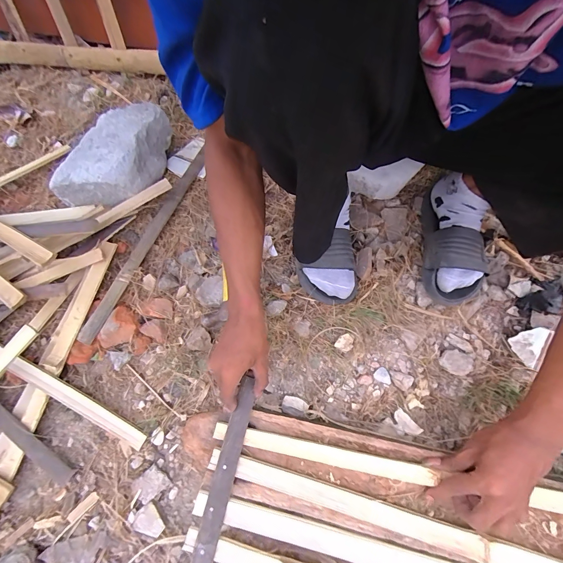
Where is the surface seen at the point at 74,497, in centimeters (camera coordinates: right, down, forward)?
(-31.5, 32.9, 45.6)

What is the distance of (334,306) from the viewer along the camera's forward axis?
20.52 inches

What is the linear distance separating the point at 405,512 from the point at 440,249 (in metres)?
0.394

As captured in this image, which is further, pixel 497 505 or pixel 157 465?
pixel 157 465

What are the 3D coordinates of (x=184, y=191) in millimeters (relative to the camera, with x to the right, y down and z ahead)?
(-206, -192, 638)

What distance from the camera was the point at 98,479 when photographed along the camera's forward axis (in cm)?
46.2

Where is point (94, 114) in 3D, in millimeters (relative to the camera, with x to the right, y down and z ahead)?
(-489, -436, 781)

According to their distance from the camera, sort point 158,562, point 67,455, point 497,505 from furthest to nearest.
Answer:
point 67,455 → point 158,562 → point 497,505

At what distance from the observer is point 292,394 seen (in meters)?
0.493

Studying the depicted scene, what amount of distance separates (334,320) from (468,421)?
246 millimetres

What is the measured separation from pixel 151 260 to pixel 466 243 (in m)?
0.578

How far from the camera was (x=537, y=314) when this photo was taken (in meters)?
0.509

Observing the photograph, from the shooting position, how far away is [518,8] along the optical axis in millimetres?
202

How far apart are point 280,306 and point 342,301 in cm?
11.0

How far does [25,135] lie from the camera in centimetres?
76.7

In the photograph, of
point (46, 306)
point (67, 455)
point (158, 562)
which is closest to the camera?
point (158, 562)

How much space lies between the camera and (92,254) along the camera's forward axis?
1.808ft

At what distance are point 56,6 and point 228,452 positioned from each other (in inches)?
45.01

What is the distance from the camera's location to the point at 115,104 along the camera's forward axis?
787 millimetres

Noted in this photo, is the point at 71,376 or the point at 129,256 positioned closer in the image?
the point at 71,376

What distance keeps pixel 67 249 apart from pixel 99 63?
2.080ft

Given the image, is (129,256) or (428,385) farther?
(129,256)

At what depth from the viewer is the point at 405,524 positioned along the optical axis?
0.369 m
